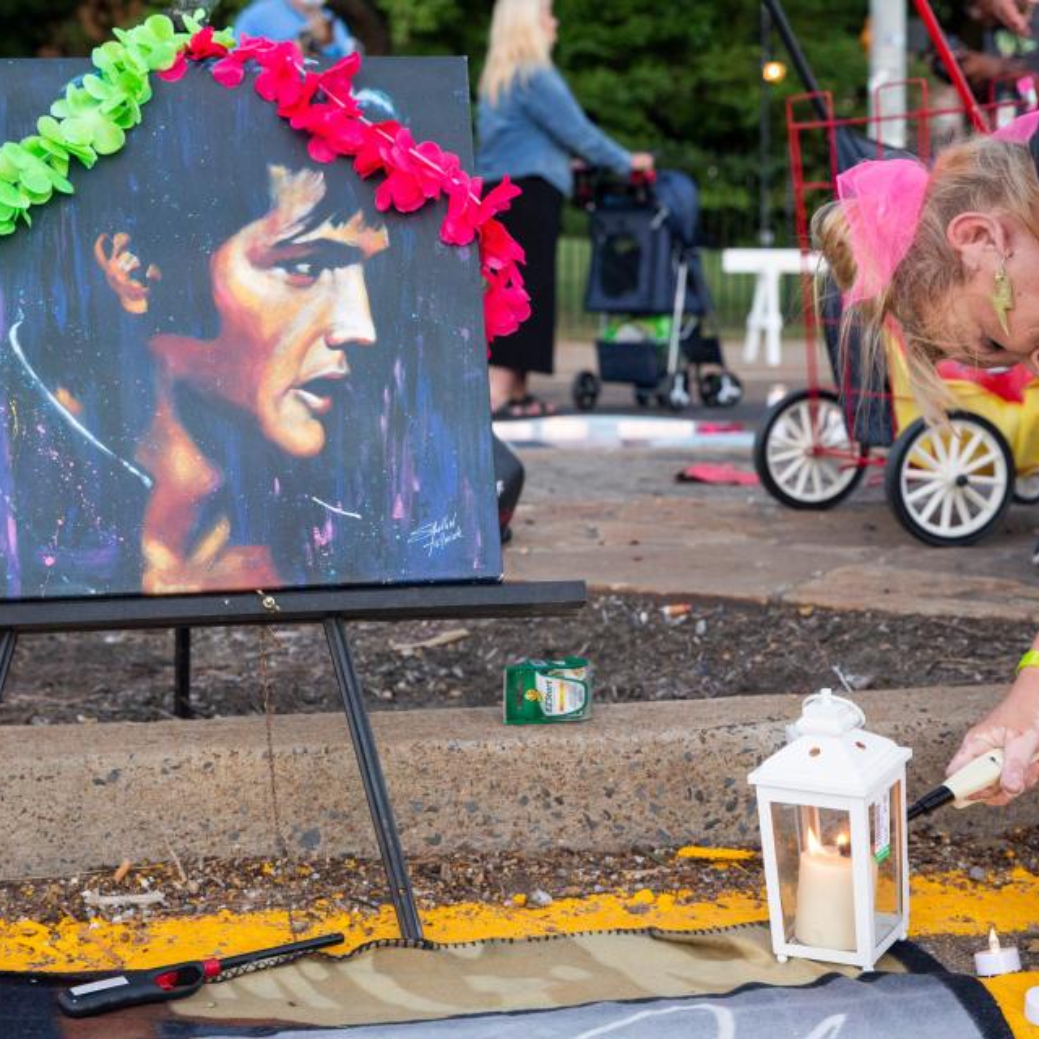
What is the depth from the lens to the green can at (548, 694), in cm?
320.7
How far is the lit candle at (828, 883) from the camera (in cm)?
268.4
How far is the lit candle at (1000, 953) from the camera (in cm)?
271.3
